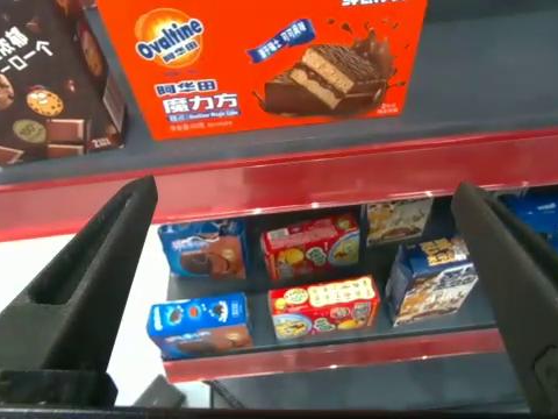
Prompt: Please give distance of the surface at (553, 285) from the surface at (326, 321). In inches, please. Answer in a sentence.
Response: A string stretched from the surface at (553, 285) to the surface at (326, 321) would measure 17.7 in.

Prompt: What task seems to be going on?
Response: Picking or stocking snack boxes on shelves

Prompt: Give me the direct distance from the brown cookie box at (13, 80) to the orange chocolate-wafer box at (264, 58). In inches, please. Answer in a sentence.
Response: Between the brown cookie box at (13, 80) and the orange chocolate-wafer box at (264, 58), the distance is 5.1 in.

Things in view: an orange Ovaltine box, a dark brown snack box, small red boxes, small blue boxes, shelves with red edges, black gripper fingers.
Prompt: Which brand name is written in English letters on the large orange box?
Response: Ovaltine

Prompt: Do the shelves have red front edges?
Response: Yes, they are red

